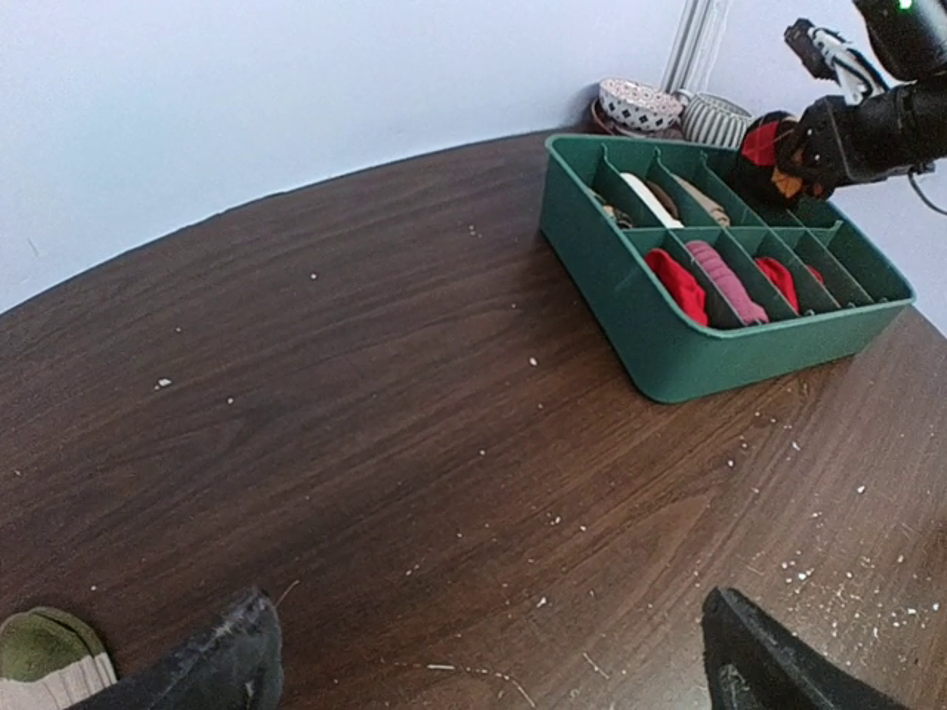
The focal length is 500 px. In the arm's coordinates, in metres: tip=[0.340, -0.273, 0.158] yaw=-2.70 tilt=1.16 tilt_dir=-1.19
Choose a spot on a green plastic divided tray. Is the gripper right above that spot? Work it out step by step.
Green plastic divided tray: pixel (675, 358)
Spot straight below the gripper: (452, 682)
Error right in the image ≈ 0.120 m
Error up in the image ≈ 0.169 m
Image right, in the arm's axes = (cos(yaw), sin(yaw)) = (cos(-2.70), sin(-2.70)) = (-0.904, -0.427)
Image up, in the arm's axes = (-sin(yaw), cos(yaw)) = (0.427, -0.904)
Move = error right * image right + error up * image up = 0.120 * (-0.904, -0.427) + 0.169 * (0.427, -0.904) = (-0.036, -0.204) m
New position = tip + move = (0.340, -0.273) + (-0.036, -0.204) = (0.304, -0.477) m
Distance to move = sqrt((-0.036)^2 + (-0.204)^2) = 0.207 m
Lined up (within 0.02 m)? 0.207 >= 0.02, so no
